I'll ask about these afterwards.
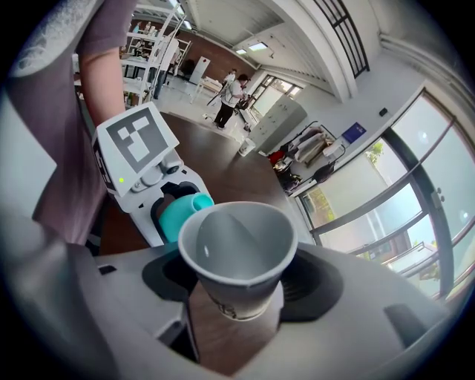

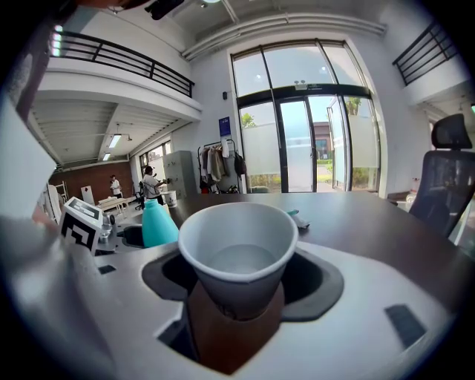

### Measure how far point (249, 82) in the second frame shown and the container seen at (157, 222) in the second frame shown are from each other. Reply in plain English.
Somewhere around 3.44 metres.

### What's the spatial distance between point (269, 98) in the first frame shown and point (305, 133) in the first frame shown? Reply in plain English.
roughly 3.37 metres

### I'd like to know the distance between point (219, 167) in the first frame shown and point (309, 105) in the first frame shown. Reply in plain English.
Straight line: 3.26 metres.

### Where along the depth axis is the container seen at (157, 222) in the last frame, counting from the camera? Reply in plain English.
About 0.16 metres.

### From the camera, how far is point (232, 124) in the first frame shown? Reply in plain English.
I'd estimate 3.59 metres.

